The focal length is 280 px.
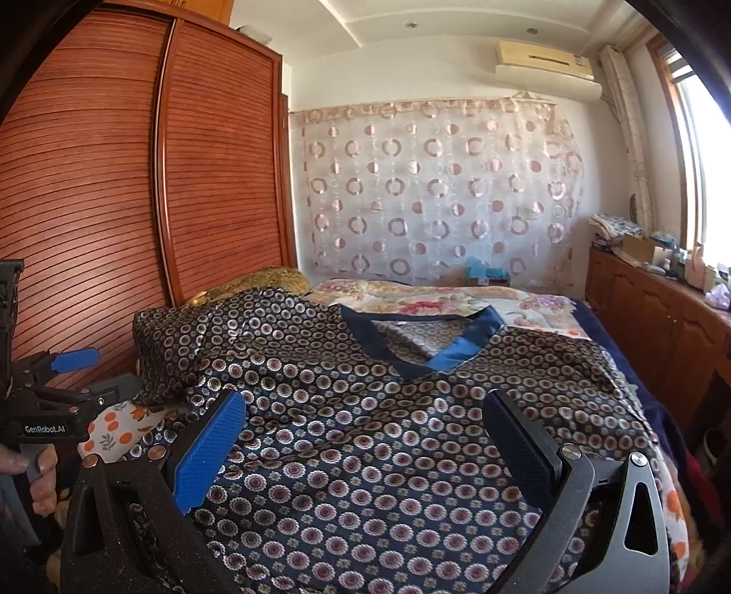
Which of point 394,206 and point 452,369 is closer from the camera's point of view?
point 452,369

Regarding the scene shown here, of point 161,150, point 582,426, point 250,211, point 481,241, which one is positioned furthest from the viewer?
point 481,241

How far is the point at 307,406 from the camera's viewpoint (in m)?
0.25

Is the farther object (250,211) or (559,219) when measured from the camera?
(559,219)

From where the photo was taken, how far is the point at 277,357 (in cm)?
27.1

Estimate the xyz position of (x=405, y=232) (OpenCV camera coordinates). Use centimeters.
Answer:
(32.9, -61.2, 210.8)

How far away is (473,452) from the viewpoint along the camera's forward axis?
0.20m

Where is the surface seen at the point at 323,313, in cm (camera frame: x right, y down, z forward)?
(-5.3, 0.2, 38.0)

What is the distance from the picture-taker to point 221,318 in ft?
0.96

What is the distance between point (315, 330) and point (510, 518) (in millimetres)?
295

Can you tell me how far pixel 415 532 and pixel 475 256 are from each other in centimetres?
213.8

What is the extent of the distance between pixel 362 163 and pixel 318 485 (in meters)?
2.23

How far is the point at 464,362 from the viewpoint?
0.32 m

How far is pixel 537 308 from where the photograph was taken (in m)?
1.18

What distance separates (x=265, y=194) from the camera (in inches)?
45.45

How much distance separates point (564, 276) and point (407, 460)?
7.401ft

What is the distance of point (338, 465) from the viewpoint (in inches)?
7.68

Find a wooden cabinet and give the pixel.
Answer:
[663,320]
